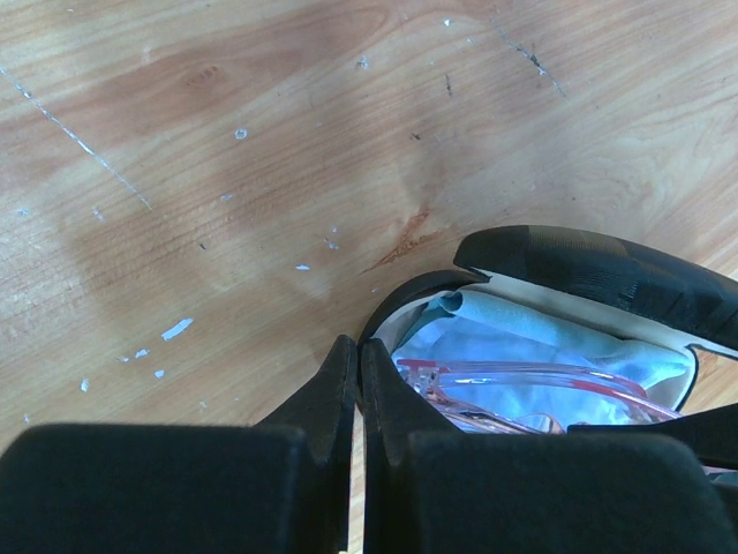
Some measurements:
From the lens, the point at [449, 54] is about 148 millimetres away.
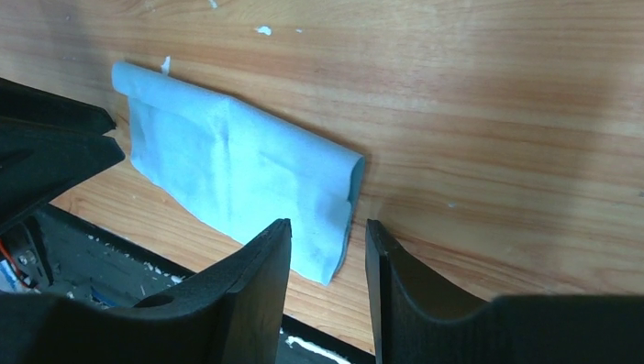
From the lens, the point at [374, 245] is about 118 millimetres away.
